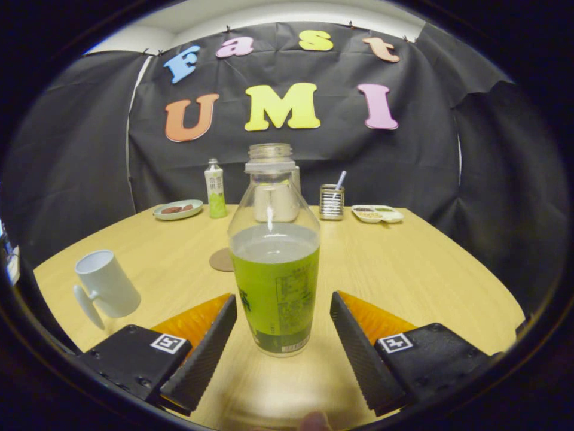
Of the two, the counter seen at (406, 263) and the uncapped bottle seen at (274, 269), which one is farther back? The counter sits farther back.
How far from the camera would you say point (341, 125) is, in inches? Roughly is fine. Estimated at 26 inches.
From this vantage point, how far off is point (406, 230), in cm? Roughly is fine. Maybe 43 centimeters.
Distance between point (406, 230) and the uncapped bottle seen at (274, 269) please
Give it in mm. It's about 454 millimeters.
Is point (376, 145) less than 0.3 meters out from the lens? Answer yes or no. no
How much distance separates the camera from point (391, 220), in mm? Point (391, 220) sits about 463 millimeters away.
